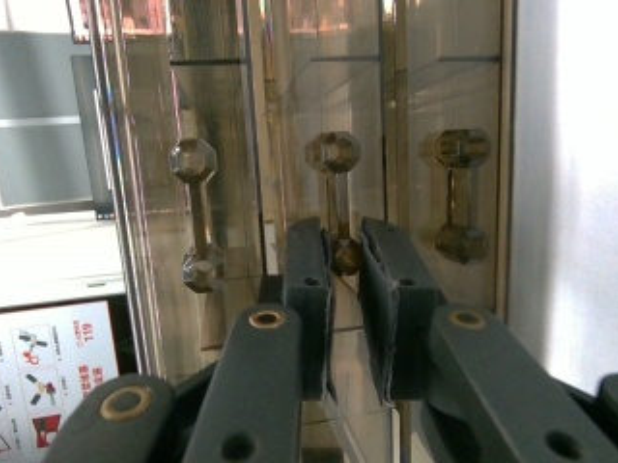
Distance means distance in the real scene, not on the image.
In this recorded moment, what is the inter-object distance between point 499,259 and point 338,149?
0.06 meters

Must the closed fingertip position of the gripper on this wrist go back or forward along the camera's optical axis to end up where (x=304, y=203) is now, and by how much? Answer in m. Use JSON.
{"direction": "back", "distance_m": 0.019}

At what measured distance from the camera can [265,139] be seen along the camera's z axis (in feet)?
0.29

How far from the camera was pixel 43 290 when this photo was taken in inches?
52.02

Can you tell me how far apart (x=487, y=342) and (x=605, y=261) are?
0.05m

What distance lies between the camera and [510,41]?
0.324ft

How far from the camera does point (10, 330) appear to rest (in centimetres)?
126.5

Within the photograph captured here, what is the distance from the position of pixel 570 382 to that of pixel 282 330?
0.09 metres

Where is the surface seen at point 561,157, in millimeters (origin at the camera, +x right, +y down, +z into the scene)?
(62, -18, 105)

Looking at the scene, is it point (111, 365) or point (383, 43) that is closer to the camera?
point (383, 43)

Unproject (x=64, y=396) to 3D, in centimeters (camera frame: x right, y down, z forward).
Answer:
(-80.7, 54.6, 135.2)

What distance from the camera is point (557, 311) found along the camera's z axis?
112 millimetres

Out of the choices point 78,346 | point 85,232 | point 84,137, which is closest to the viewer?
point 78,346

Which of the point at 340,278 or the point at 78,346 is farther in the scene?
the point at 78,346

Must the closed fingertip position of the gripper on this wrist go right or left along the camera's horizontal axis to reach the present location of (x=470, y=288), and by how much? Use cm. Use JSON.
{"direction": "right", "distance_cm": 3.4}

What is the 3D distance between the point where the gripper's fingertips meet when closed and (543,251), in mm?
57

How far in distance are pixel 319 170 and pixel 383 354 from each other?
40 mm

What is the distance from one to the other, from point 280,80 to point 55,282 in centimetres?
153.8

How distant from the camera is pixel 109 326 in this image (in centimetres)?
133.8

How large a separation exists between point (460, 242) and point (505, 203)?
0.03 m

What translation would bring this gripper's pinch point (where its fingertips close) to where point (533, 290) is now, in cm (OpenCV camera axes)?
(5.7, 0.9, 0.5)

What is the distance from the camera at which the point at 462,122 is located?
0.10 meters

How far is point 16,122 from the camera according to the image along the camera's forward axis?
1.54 m

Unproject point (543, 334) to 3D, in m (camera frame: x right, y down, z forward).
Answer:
(0.065, 0.029, 0.117)

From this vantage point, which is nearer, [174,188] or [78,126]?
[174,188]

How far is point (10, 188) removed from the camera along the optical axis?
1.61 meters

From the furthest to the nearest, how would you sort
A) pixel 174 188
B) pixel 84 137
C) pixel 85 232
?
pixel 84 137
pixel 85 232
pixel 174 188
